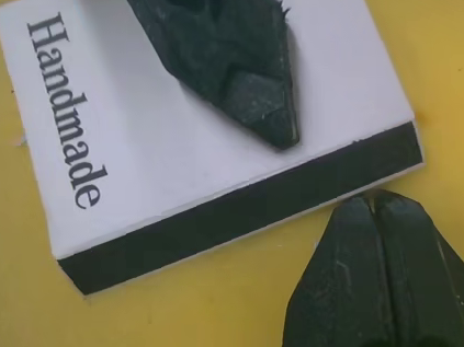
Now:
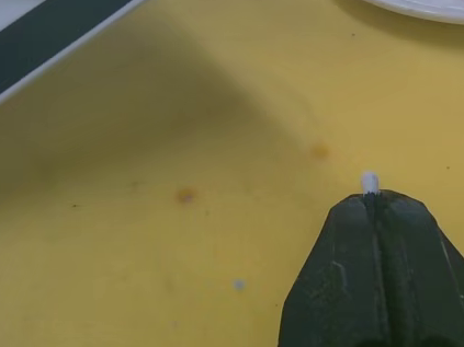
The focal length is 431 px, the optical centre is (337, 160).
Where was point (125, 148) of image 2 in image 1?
hidden
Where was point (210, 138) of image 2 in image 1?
hidden
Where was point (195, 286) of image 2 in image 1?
[273, 242]
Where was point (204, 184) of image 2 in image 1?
hidden
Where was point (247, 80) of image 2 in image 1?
hidden
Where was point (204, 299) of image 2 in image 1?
[279, 257]
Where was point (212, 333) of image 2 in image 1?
[282, 291]
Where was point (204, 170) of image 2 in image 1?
hidden
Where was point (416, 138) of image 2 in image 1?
out of view
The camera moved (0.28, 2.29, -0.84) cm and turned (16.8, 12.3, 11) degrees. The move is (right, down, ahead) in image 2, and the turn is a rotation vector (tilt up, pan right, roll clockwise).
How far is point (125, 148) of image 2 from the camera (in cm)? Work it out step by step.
In image 1: hidden, so can't triangulate
Estimated depth ≈ 11.6 cm
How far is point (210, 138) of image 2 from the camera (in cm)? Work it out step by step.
In image 1: hidden, so can't triangulate
Estimated depth ≈ 12.0 cm
